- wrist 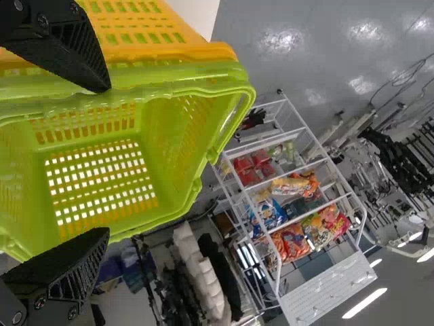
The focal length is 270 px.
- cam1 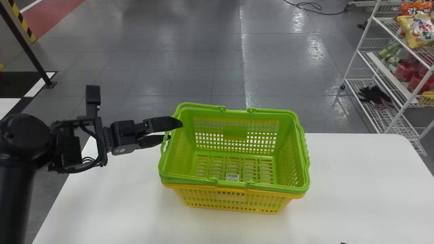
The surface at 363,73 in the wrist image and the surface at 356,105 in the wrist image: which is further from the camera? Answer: The surface at 356,105 in the wrist image
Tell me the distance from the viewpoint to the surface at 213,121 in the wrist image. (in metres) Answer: ~0.30 metres
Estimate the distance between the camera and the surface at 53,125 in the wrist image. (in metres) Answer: ~0.43 metres
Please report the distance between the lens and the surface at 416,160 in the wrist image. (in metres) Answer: ~3.79 metres
